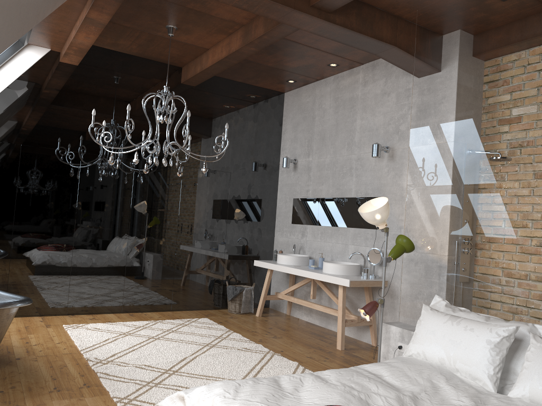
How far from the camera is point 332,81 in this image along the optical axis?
638cm

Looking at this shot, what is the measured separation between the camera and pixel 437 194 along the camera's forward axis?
3982 millimetres

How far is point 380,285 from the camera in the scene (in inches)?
203

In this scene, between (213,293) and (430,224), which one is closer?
(430,224)

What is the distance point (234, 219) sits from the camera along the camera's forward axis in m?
6.92

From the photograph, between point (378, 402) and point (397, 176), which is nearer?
point (378, 402)

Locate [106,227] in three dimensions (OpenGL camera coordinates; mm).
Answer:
(-2086, -312, -5958)

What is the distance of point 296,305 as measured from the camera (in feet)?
21.8

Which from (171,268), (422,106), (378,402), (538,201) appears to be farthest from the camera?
(171,268)

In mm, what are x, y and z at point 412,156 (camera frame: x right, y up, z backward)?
(1279, 425, -4257)

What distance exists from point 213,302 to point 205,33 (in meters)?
3.64

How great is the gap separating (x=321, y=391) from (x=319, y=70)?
4613mm

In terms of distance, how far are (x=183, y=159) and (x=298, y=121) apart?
1.79m

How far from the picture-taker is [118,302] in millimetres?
6039

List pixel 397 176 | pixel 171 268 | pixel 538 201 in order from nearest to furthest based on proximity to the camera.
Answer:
pixel 538 201 → pixel 397 176 → pixel 171 268

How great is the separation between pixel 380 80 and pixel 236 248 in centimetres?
311

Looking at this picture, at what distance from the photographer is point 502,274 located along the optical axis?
11.3 feet

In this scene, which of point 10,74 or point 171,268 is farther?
point 171,268

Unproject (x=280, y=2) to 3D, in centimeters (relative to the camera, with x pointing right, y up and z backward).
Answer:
(8, 162, -380)

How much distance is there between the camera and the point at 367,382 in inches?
107

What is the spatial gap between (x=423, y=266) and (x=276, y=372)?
61.6 inches

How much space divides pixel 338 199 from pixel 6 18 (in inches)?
162

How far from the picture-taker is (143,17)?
493 centimetres
